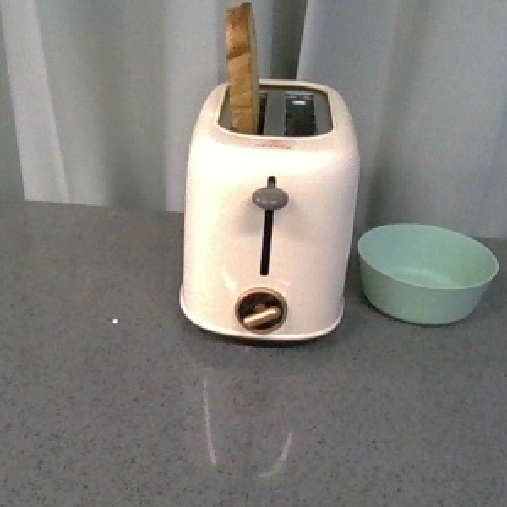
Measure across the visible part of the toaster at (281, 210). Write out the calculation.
Physical size ~ 12.1 cm
Edges: (184, 203), (351, 216)
Size in the image = sqrt((351 - 184)**2 + (216 - 203)**2) = 168 px
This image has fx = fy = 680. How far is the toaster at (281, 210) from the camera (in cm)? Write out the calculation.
Depth = focal length * physical size / size in the image = 680 * 12.1 / 168 = 49.0 cm
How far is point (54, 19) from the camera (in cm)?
66.3
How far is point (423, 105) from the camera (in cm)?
67.4
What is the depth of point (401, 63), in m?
0.666
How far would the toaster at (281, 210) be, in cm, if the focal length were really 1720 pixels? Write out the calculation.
Depth = focal length * physical size / size in the image = 1720 * 12.1 / 168 = 123.9 cm
